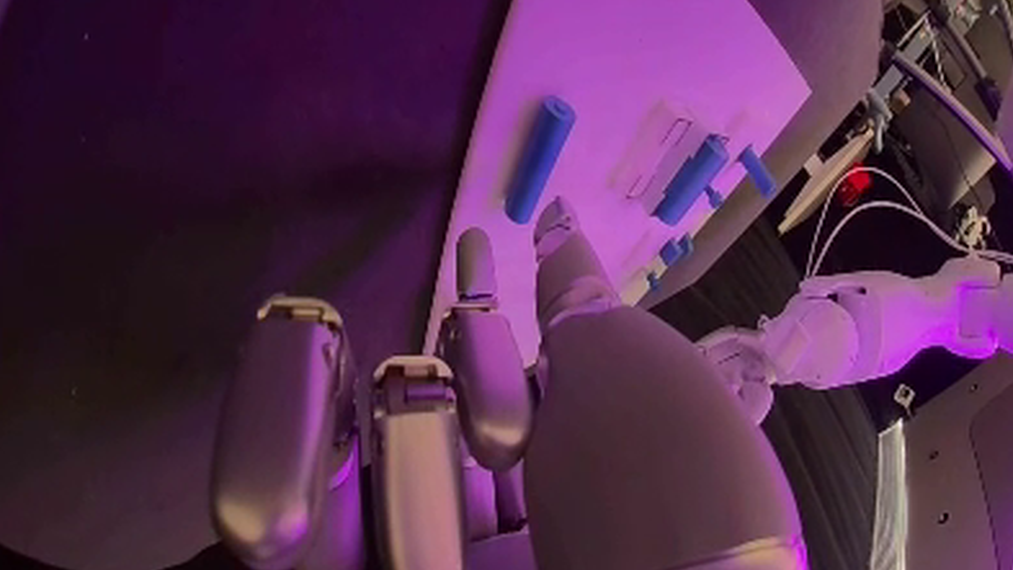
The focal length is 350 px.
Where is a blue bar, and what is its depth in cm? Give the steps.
Pixel: (540, 158)
Endpoints: (510, 217), (563, 102)
Size in pixels = sqrt((563 - 510)^2 + (217 - 102)^2) = 127 px
Actual size ≈ 4.9 cm
Distance from the camera = focal length * actual size / size in pixels = 350 * 4.9 / 127 = 13.5 cm
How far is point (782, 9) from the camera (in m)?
0.162
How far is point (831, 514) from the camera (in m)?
1.387
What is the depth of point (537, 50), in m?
0.110
